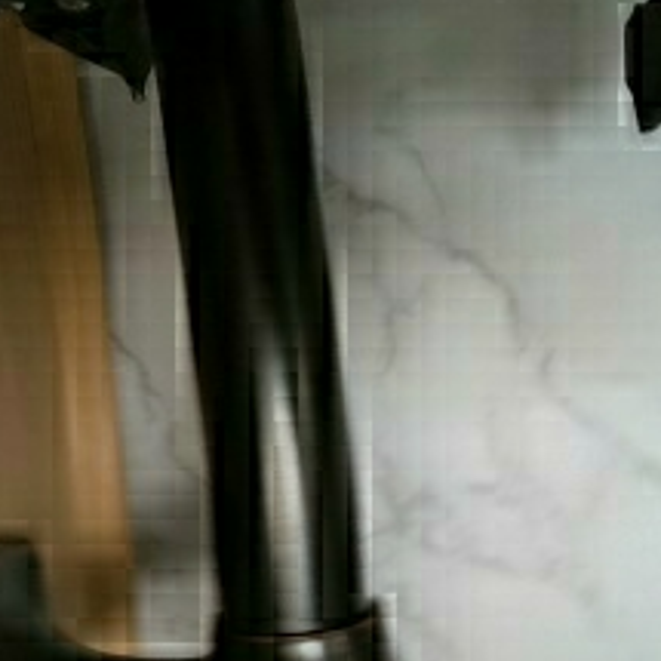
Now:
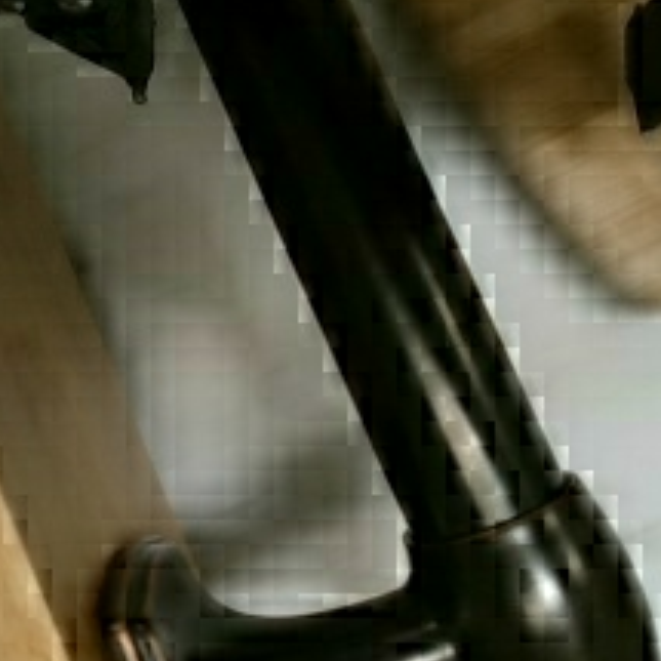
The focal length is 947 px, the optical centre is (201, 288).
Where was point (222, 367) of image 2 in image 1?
[491, 347]
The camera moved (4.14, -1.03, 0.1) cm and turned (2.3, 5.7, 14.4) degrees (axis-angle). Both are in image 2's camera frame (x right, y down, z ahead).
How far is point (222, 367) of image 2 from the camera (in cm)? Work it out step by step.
Same point in image 1: (491, 347)
Lens distortion: small
Without the rotation = (491, 347) rotated by (-2.3, -5.7, -14.4) degrees = (402, 322)
Disparity in x = 402 − 222 = 180 px
Pixels from centre = 402 − 201 = 201 px
Depth = (focal length × move right − pixels from centre × move ahead) ÷ disparity = (947 × 4.14 − 201 × 0.1) ÷ 180 = (3920.58 − 20.1) ÷ 180 = 3900.48 ÷ 180 = 21.7 cm
